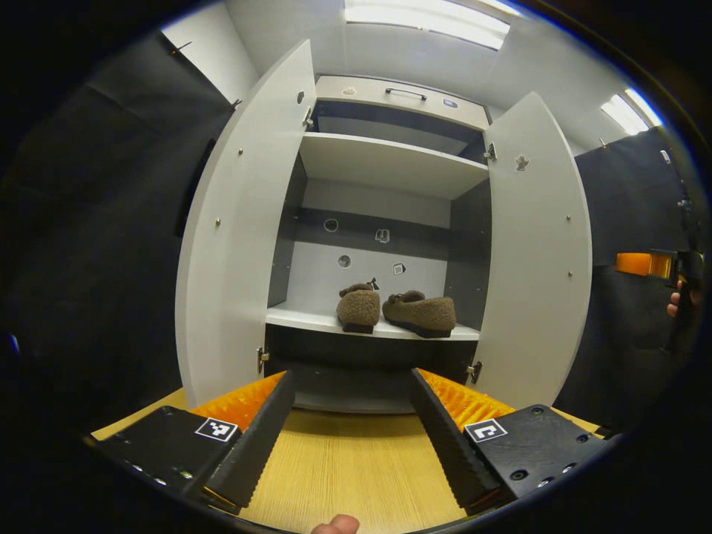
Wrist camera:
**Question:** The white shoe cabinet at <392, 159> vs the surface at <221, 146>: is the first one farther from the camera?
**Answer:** yes

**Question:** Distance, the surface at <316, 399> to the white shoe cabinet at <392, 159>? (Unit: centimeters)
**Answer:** 71.3 cm

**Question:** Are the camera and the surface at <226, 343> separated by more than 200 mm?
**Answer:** yes

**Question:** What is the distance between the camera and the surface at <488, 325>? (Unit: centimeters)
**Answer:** 45.7 cm

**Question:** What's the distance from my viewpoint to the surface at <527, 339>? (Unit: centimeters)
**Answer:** 32.1 cm

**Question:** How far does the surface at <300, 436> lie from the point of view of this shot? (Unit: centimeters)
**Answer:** 48.1 cm

